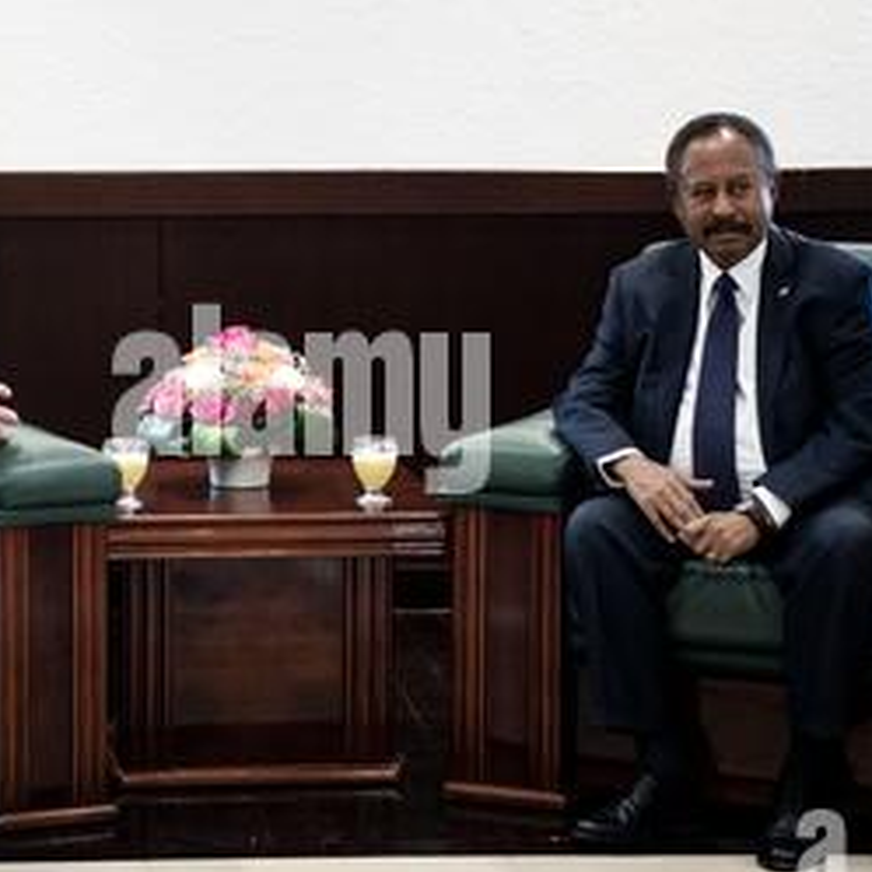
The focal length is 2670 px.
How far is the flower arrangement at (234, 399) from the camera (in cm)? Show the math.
Edge pixels: (143, 397), (331, 396)
Actual size ≈ 34.2 cm
Size in the image = sqrt((331 - 143)^2 + (397 - 396)^2) = 188 px
Distance from the camera = focal length * actual size / size in the image = 2670 * 34.2 / 188 = 485.7 cm
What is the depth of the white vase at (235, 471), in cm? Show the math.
Edge pixels: (207, 468), (272, 468)
Actual size ≈ 11.9 cm
Size in the image = 272 - 207 = 65 px
Distance from the camera = focal length * actual size / size in the image = 2670 * 11.9 / 65 = 488.8 cm
